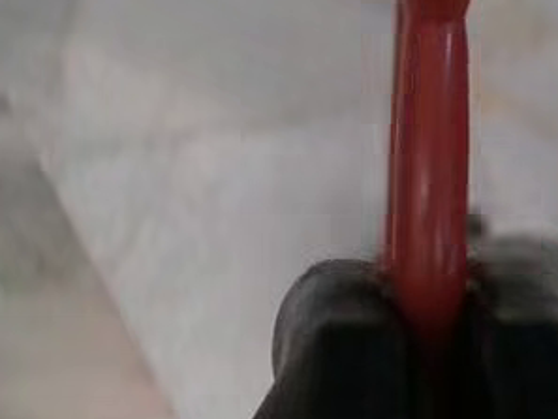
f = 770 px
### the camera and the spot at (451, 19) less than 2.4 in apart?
Nope

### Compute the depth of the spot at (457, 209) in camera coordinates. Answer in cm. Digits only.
7.8

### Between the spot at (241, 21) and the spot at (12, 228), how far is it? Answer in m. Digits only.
0.249

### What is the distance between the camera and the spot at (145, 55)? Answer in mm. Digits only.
626

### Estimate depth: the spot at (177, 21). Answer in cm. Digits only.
62.2

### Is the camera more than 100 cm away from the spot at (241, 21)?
Nope

